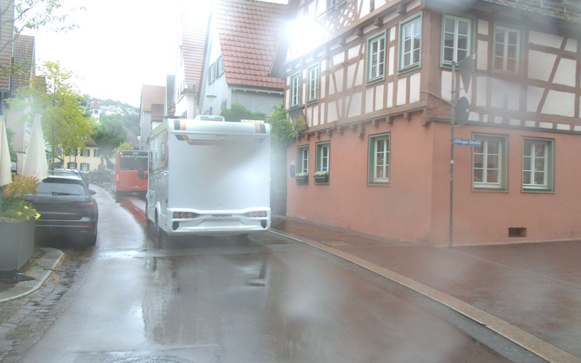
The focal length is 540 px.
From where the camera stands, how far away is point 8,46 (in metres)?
8.62

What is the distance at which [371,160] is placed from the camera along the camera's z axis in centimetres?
1456

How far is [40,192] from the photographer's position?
10400 mm

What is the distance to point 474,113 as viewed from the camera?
12465mm

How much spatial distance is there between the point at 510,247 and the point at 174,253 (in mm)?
7239

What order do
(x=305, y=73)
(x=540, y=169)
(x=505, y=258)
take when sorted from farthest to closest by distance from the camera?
(x=305, y=73) → (x=540, y=169) → (x=505, y=258)

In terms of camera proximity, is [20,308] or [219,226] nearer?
[20,308]

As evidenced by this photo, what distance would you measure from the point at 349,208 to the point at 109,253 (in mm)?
7114

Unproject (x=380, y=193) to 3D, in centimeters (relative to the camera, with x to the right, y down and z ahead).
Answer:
(236, 31, 1411)

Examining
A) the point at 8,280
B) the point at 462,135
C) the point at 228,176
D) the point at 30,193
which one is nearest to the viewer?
the point at 8,280

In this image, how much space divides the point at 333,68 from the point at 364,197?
4.25m

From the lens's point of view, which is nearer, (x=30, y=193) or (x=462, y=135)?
(x=30, y=193)

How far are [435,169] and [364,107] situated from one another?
3.42 metres

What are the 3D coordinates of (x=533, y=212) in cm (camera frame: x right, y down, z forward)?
(596, 73, 1300)

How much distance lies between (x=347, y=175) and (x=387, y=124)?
8.12 ft

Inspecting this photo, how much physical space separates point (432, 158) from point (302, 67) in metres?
8.02

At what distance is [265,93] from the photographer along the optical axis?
28.0 metres

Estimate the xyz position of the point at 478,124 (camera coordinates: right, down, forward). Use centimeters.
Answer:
(439, -126, 1240)

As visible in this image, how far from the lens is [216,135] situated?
11.1 m

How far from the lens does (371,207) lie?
14.4 meters

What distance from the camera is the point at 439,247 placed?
11.8 meters

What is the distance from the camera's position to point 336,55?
16.4 metres

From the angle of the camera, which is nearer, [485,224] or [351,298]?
[351,298]
